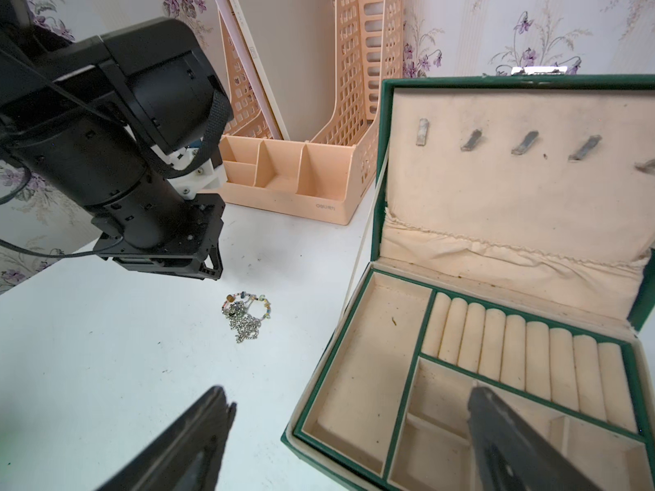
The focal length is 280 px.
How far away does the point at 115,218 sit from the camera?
0.214m

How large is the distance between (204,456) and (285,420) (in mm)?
197

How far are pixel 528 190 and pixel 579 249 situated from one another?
62 mm

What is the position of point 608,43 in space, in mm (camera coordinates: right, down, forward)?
(382, -257, 349)

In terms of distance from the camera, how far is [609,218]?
20.2 centimetres

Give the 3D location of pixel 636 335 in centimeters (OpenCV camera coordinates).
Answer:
(24.6, 6.7, 20.4)

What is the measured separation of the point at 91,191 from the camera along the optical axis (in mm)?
190

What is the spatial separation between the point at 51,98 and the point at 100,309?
1.045 feet

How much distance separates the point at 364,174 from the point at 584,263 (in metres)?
0.314

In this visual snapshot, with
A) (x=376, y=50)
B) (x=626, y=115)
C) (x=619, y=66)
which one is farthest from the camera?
(x=376, y=50)

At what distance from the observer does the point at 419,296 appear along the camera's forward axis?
268 millimetres

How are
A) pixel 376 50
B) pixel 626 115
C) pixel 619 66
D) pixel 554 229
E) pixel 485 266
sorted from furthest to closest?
pixel 376 50 → pixel 619 66 → pixel 485 266 → pixel 554 229 → pixel 626 115

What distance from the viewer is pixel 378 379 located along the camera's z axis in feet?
0.753

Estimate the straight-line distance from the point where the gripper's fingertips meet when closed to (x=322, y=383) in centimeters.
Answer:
13.6

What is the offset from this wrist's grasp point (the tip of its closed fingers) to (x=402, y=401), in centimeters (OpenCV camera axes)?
(4.9, 5.6, 10.3)

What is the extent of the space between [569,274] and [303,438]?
0.814 ft

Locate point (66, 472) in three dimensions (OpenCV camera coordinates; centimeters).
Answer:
(-23.6, 19.2, 26.5)

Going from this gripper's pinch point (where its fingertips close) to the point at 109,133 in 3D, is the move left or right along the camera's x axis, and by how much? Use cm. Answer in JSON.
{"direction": "left", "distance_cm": 14.5}

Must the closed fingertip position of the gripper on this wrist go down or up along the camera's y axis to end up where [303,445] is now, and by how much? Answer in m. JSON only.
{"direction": "down", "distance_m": 0.080}

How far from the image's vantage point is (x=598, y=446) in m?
0.167

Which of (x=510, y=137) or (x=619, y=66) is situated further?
(x=619, y=66)

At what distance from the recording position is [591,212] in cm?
20.6

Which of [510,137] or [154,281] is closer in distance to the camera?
[510,137]

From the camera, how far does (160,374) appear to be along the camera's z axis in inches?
12.41

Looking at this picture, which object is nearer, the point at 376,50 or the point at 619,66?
the point at 619,66

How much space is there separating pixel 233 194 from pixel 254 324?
242mm

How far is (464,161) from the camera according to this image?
0.239 metres
